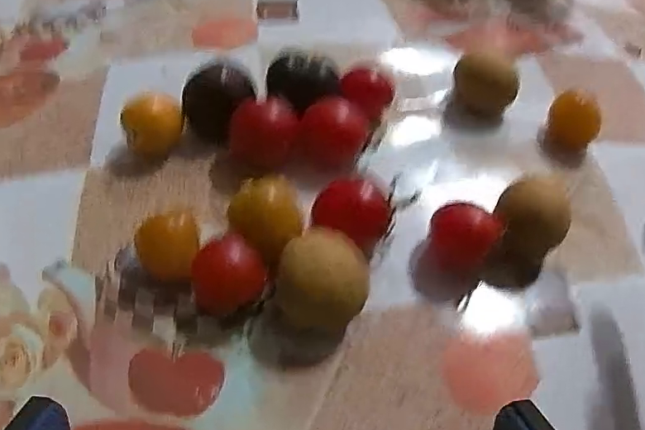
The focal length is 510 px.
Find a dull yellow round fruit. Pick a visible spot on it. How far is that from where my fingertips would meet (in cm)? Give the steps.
Where the fingertips would meet: pixel (277, 388), depth ~ 13.1 cm
Dull yellow round fruit: pixel (322, 289), depth ~ 12.7 cm
Ahead = object depth - fingertip depth = 12.7 - 13.1 = -0.4 cm
Right of the fingertips ~ 1.1 cm
Down from the fingertips ~ -2.6 cm
Distance = sqrt(ahead**2 + right**2 + down**2) = sqrt((-0.4)**2 + 1.1**2 + (-2.6)**2) = 2.9 cm
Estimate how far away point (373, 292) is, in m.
0.148
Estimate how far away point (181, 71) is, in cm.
20.1
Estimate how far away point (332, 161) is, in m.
0.165
